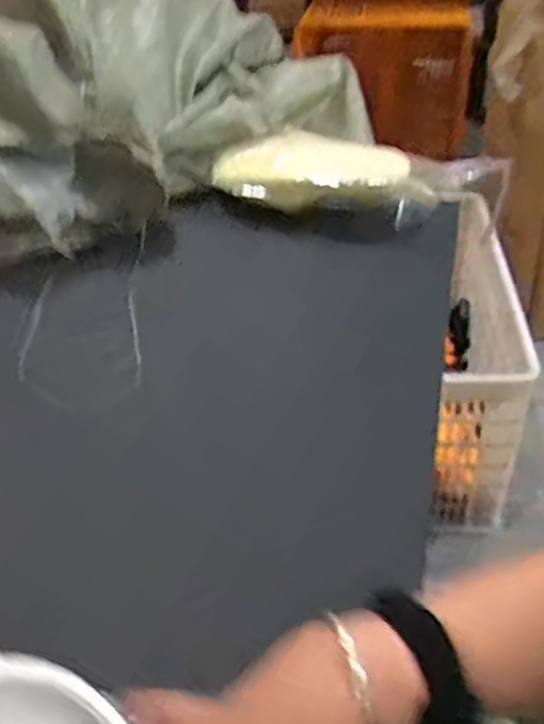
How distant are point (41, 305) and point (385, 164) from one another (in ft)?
1.377

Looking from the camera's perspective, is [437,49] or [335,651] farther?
[437,49]

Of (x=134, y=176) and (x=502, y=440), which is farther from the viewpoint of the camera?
(x=502, y=440)

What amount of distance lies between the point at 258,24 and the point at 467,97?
4.451ft

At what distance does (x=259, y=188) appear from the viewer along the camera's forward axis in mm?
874

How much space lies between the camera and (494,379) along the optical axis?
1239mm

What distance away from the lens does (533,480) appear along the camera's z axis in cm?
163.1

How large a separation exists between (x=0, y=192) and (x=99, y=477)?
37.9 centimetres

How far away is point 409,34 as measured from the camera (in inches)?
81.23

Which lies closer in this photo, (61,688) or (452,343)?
(61,688)

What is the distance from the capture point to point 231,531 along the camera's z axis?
962mm

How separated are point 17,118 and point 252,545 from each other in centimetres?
59.4

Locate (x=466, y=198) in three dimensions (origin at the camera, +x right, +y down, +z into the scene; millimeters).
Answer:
(393, -330, 1548)

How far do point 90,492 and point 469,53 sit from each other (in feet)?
5.472

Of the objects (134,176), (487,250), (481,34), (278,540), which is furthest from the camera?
(481,34)

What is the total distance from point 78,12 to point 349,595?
2.629ft

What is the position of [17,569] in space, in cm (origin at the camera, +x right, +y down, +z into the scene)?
(-32.9, 26.8, 96.6)

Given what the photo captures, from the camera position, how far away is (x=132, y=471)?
3.102ft

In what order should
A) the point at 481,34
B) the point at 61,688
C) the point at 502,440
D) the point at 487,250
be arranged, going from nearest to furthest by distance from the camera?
the point at 61,688 → the point at 502,440 → the point at 487,250 → the point at 481,34

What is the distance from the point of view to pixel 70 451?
94.9 cm

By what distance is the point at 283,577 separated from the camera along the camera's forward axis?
3.202 feet

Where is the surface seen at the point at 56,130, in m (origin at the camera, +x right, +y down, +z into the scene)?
(-0.246, -0.264, 0.855)

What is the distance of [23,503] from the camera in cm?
95.2
